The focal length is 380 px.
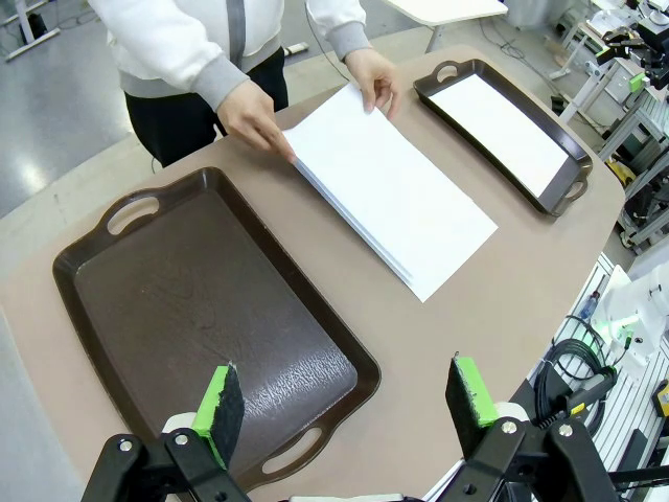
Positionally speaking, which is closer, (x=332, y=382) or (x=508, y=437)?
(x=508, y=437)

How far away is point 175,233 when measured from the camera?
492mm

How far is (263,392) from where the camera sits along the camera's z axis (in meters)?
0.427

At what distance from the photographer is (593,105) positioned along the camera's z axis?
257.0 centimetres

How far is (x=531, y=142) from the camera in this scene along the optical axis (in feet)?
2.383

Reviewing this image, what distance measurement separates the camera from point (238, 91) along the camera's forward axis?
1.525 ft

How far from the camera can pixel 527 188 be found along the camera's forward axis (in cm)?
62.2

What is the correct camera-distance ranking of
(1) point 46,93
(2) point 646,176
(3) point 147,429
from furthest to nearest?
1. (1) point 46,93
2. (2) point 646,176
3. (3) point 147,429

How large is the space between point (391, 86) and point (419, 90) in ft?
0.367

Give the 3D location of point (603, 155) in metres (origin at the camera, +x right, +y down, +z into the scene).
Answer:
(1.545, -0.579, 1.726)

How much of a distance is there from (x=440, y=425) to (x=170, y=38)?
633 millimetres

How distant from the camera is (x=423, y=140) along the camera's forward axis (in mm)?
664

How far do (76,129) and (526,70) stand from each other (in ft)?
10.490

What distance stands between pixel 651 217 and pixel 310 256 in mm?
2455

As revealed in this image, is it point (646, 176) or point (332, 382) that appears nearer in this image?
point (332, 382)

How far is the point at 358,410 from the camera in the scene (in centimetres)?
44.1

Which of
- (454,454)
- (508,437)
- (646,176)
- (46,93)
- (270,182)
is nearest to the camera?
(508,437)

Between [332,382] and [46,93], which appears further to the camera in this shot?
[46,93]

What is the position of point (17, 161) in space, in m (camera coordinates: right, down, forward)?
(-1.644, -0.491, 1.416)

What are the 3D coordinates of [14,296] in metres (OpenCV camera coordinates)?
(-0.466, 0.059, 0.406)

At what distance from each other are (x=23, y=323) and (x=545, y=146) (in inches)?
40.32

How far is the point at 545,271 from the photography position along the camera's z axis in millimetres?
588

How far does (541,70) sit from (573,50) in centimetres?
86.4
